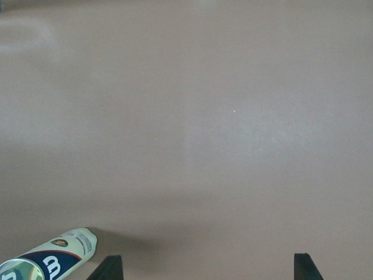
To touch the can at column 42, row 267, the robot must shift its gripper 27 cm left, 15 cm down and 27 cm forward.
